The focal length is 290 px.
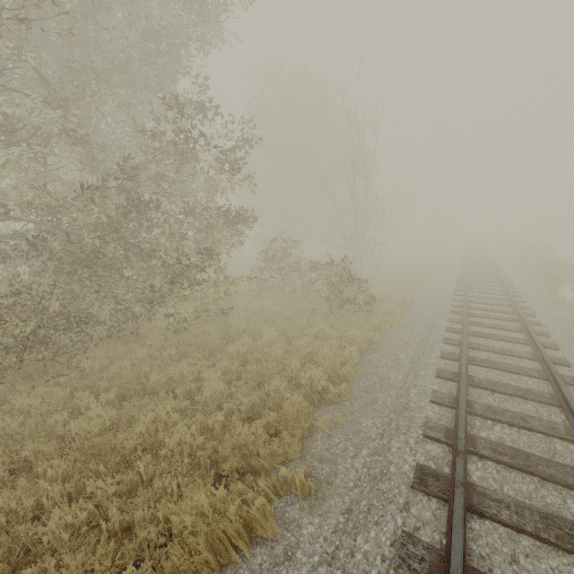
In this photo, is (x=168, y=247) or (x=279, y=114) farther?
(x=279, y=114)

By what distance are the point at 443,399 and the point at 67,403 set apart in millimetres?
7450

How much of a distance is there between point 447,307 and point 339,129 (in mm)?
22392

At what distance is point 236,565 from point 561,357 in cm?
810

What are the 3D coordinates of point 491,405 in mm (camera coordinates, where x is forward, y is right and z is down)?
(4934, 3507, 2043)

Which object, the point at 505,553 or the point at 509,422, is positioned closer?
the point at 505,553

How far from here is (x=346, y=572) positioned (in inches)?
106

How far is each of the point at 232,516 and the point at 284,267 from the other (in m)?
11.6

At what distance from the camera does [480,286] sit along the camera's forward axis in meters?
14.2

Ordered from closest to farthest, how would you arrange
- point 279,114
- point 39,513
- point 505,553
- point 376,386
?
point 505,553, point 39,513, point 376,386, point 279,114

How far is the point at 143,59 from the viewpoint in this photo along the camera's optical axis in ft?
28.8

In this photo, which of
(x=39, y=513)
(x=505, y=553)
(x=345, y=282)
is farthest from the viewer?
(x=345, y=282)

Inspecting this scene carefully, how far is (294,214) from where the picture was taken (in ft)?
78.9

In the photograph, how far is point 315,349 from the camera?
7711 mm

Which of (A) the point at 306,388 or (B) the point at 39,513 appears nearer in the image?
(B) the point at 39,513

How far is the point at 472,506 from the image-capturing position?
10.5ft

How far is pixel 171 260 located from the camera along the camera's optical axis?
26.7ft

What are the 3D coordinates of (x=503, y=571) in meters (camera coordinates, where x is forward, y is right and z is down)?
(2.64, 1.99, 2.62)

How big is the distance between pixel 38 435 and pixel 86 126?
922cm

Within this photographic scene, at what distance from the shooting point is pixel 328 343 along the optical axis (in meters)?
8.87

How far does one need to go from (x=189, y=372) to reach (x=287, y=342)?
10.9 ft

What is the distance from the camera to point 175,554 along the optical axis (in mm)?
3121
